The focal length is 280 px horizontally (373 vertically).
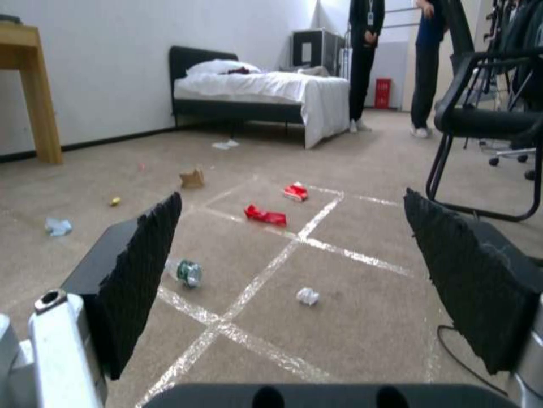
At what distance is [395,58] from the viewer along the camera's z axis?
6207mm

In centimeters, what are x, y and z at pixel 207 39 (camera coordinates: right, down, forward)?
(-97.0, -183.1, 412.3)

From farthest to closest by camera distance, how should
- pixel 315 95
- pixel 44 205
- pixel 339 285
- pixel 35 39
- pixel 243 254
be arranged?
pixel 315 95 > pixel 35 39 > pixel 44 205 > pixel 243 254 > pixel 339 285

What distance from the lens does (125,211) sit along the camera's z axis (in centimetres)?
147.9

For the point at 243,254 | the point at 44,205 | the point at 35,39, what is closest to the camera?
the point at 243,254

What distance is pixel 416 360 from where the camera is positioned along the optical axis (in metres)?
0.68

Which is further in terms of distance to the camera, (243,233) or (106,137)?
(106,137)

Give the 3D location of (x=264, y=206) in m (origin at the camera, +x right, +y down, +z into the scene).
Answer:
(-0.041, 0.016, 1.516)

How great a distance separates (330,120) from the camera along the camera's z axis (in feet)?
10.14

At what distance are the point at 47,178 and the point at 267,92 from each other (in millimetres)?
1990

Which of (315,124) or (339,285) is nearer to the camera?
(339,285)

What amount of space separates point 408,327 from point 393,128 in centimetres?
359.3

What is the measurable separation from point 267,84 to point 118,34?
170.2 centimetres

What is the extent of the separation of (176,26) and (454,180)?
11.412 ft

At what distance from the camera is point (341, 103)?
3.43m

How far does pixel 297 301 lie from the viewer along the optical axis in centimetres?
86.9

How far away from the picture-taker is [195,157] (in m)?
2.50

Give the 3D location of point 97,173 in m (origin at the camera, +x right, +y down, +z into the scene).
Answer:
(-1.326, -0.163, 2.075)

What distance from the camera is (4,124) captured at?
2290 millimetres

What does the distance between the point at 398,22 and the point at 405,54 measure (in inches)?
20.57

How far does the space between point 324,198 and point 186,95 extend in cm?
259.0

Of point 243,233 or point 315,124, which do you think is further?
point 315,124

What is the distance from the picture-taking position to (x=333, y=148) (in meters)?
2.84
